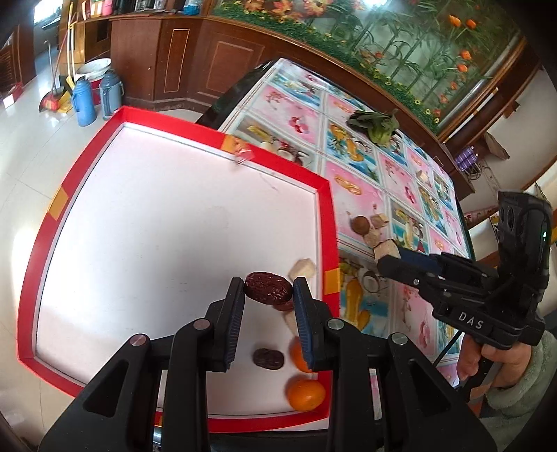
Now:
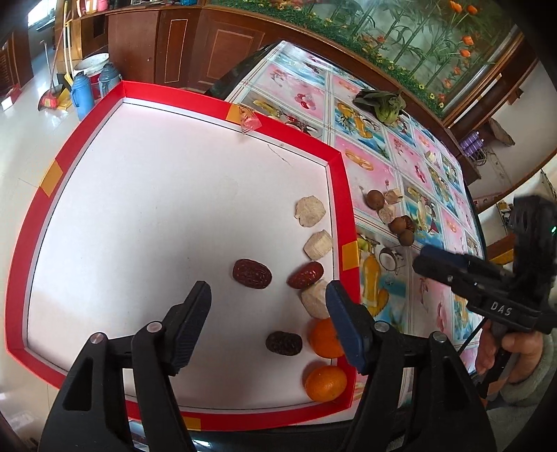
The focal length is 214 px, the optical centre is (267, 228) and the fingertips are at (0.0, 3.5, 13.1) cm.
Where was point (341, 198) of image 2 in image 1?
[326, 226]
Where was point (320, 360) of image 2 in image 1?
[301, 374]
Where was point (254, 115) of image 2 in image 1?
[247, 146]
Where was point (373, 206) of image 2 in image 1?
[358, 231]
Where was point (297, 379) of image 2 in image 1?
[280, 390]
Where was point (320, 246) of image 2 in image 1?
[304, 272]
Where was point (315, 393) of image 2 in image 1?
[295, 403]
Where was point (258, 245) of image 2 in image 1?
[246, 270]
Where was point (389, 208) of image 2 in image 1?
[374, 233]
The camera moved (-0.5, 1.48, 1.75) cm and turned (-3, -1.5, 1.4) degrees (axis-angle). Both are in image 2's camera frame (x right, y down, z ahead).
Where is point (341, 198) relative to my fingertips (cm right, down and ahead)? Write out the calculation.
Same point in image 1: (326, 226)
Lens distortion: too large to triangulate
Depth by eye: about 21.0 cm
Right of the camera: about 7.6 cm
Down from the camera: about -3.0 cm
From the fingertips = (right, down, depth) - fingertips = (7.6, -3.0, 21.0) - (0.0, 3.5, 13.1) = (7.6, -6.5, 7.9) cm
Would the fingertips close on that exact spot? no
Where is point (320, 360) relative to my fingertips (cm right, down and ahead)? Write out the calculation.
Same point in image 1: (301, 374)
Lens distortion: too large to triangulate
Depth by eye: about 14.7 cm
Right of the camera: about 4.3 cm
Down from the camera: about 10.8 cm
From the fingertips = (right, down, depth) - fingertips = (4.3, 10.8, 14.7) - (0.0, 3.5, 13.1) = (4.3, 7.3, 1.6) cm
Would the fingertips close on that exact spot? no
